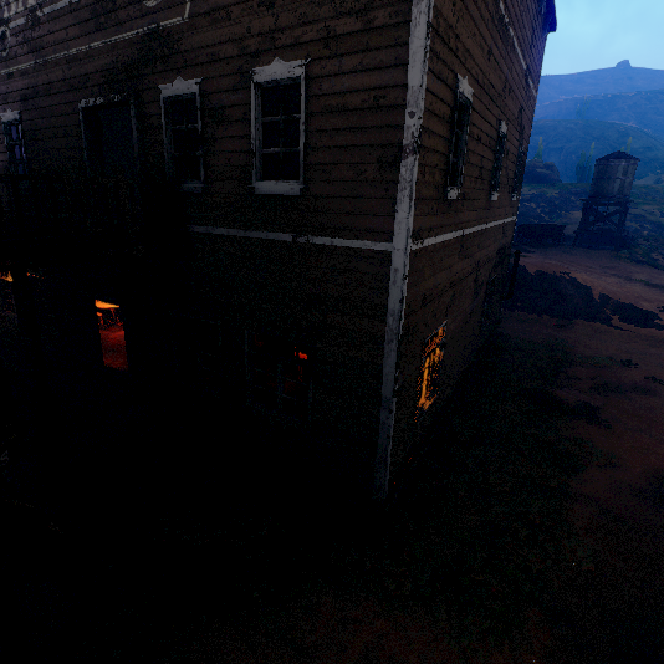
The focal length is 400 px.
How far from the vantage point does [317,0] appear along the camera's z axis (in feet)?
15.7

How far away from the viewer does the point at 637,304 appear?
19.6 m

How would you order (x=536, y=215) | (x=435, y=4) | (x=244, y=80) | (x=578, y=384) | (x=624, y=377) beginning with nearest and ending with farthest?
(x=435, y=4)
(x=244, y=80)
(x=578, y=384)
(x=624, y=377)
(x=536, y=215)

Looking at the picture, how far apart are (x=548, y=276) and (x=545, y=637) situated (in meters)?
18.9

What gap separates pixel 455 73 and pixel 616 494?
8540 mm

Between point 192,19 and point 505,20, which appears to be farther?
point 505,20

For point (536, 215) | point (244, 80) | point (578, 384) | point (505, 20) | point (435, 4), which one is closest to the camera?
point (435, 4)

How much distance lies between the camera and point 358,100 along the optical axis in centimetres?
489

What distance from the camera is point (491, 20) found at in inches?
267

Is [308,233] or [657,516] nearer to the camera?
[308,233]

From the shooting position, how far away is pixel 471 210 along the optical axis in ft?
26.8

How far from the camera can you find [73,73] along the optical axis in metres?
7.41

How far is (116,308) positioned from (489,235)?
491 inches

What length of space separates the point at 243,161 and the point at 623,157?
106 feet

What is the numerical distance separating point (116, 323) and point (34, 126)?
23.0 feet

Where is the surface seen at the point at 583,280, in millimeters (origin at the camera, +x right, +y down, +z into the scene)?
(12851, -2752, 20995)

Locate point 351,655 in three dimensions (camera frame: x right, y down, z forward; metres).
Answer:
(0.22, 4.12, 5.33)

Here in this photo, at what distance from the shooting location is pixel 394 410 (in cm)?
604

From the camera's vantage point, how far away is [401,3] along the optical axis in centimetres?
437

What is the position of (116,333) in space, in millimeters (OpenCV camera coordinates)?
(-7318, 14, 13097)

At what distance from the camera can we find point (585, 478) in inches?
353

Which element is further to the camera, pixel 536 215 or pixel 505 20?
pixel 536 215

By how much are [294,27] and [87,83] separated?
4896mm
